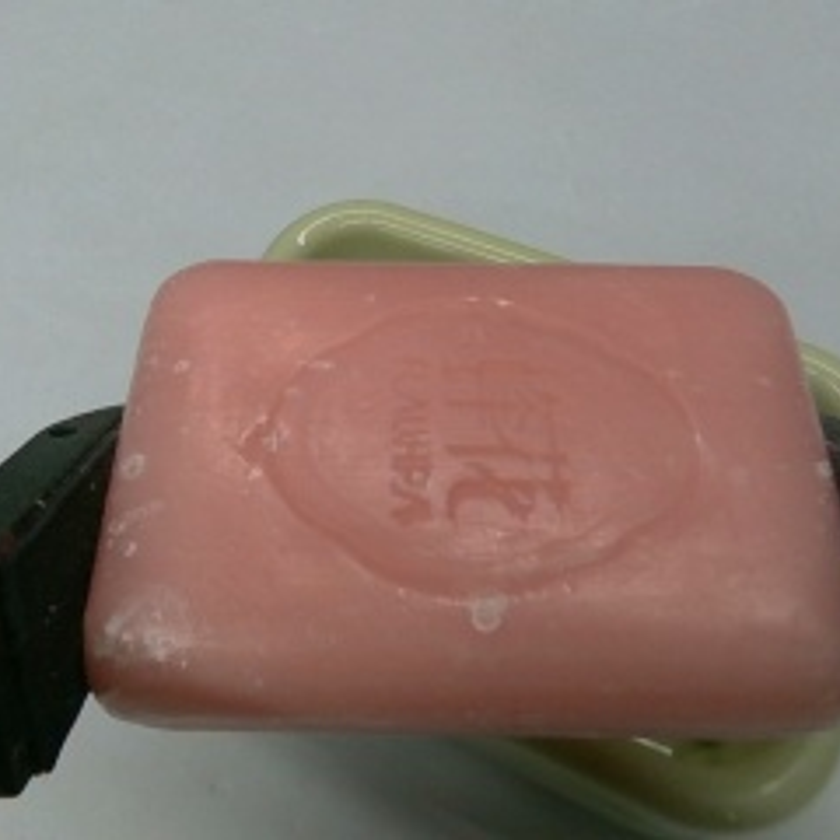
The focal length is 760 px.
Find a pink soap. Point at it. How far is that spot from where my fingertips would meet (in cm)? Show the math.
Where the fingertips would meet: at (446, 478), depth ≈ 11.2 cm
Pink soap: at (474, 516), depth ≈ 7.3 cm
Forward = object depth − fingertip depth = 7.3 − 11.2 = -3.9 cm
Right of the fingertips ≈ -0.1 cm
Down from the fingertips ≈ 0.1 cm
Total distance = √(forward² + right² + down²) = √((-3.9)² + (-0.1)² + 0.1²) = 3.9 cm
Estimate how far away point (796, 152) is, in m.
0.20
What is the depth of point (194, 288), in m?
0.09
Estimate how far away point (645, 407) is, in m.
0.08
